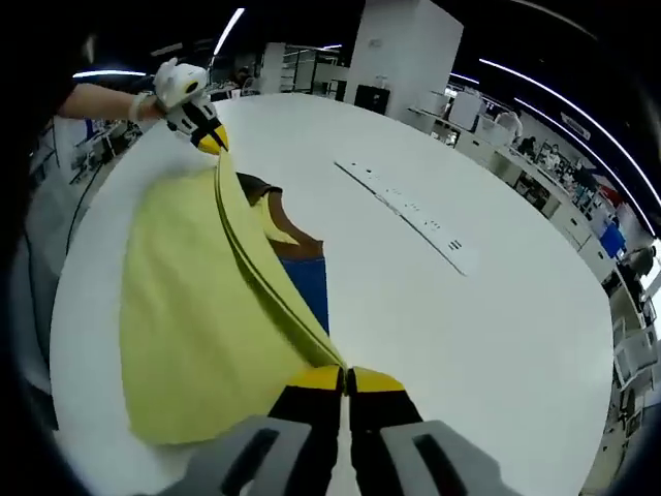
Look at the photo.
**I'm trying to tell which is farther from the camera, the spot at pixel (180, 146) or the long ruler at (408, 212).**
The spot at pixel (180, 146).

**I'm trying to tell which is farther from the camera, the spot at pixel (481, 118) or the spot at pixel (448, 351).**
The spot at pixel (481, 118).

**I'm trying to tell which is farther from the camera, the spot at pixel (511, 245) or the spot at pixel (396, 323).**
The spot at pixel (511, 245).

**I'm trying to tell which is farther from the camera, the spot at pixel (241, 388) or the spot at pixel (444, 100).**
The spot at pixel (444, 100).

